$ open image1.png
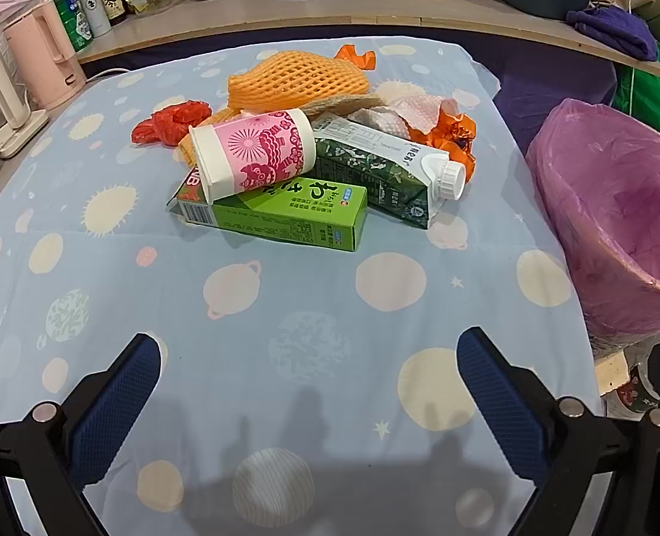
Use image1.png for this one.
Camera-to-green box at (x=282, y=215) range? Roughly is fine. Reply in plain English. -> The distance from the camera to the green box at (x=282, y=215) is 26 centimeters.
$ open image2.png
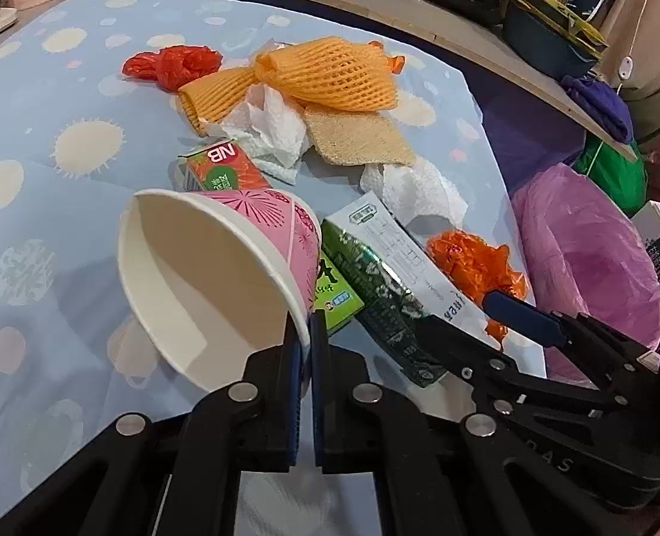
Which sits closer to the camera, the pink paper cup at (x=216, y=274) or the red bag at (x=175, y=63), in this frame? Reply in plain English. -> Between the red bag at (x=175, y=63) and the pink paper cup at (x=216, y=274), the nearer to the camera turns out to be the pink paper cup.
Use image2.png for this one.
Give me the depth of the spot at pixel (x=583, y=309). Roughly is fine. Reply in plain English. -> The spot at pixel (x=583, y=309) appears at a camera distance of 26 centimeters.
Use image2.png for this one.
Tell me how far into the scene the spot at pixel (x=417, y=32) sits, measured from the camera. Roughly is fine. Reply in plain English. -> Along the camera's viewing axis, the spot at pixel (x=417, y=32) is 48 centimeters out.
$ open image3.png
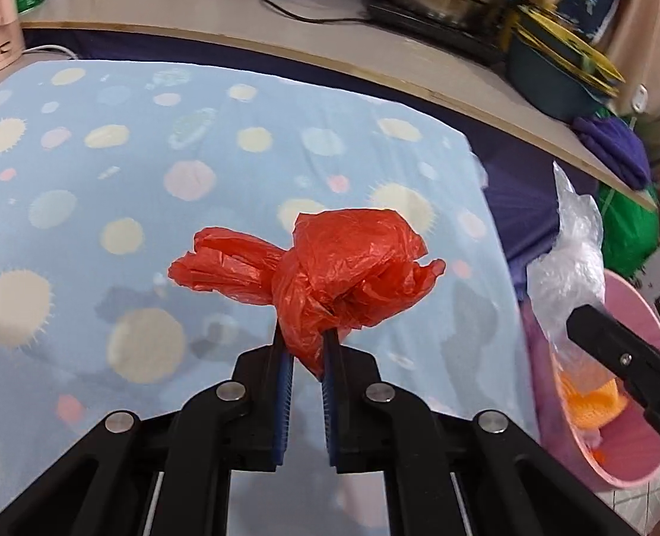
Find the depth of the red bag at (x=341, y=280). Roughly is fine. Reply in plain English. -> The camera's distance to the red bag at (x=341, y=280) comes out to 11 centimeters.
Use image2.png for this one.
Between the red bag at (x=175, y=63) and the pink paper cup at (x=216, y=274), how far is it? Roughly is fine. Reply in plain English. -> The direct distance between the pink paper cup at (x=216, y=274) and the red bag at (x=175, y=63) works out to 24 centimeters.
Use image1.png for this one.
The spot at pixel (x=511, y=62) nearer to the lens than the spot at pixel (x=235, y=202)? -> no
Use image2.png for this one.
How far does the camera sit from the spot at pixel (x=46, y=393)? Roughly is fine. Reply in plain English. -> Looking through the camera, the spot at pixel (x=46, y=393) is about 15 centimeters away.
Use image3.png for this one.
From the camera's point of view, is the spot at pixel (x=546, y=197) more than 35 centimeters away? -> yes
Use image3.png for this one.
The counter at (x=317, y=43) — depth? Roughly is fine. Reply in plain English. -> The picture puts the counter at (x=317, y=43) at a depth of 46 centimeters.
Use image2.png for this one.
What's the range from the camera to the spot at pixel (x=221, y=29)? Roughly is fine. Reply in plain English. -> The depth of the spot at pixel (x=221, y=29) is 38 centimeters.
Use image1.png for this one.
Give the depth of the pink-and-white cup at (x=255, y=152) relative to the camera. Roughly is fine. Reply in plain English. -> The pink-and-white cup at (x=255, y=152) is at a depth of 23 centimeters.
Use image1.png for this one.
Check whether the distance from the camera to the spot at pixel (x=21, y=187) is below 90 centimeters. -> yes
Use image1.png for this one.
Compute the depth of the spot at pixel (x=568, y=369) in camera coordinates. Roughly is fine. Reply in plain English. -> The spot at pixel (x=568, y=369) has a depth from the camera of 20 centimeters.
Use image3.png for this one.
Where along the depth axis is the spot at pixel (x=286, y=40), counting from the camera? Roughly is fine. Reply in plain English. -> The z-distance from the camera to the spot at pixel (x=286, y=40) is 45 centimeters.
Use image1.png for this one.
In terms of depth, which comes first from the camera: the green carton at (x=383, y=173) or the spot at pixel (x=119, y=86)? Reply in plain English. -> Of the green carton at (x=383, y=173) and the spot at pixel (x=119, y=86), the shallower in depth is the green carton at (x=383, y=173).
